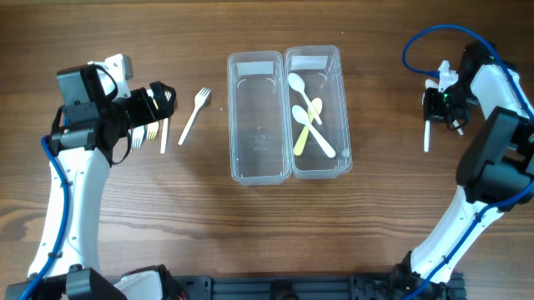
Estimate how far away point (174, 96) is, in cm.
75.6
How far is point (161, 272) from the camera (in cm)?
69.5
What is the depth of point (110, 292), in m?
0.432
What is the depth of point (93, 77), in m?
0.585
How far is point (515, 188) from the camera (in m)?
0.531
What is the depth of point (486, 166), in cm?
53.5
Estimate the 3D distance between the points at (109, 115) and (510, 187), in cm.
61.3
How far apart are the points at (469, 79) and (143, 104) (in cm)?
60.4
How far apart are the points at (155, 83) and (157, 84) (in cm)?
0.3
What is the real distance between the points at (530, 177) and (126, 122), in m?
0.626
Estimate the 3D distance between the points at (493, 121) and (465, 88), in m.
0.263
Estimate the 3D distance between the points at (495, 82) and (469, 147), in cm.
13.6
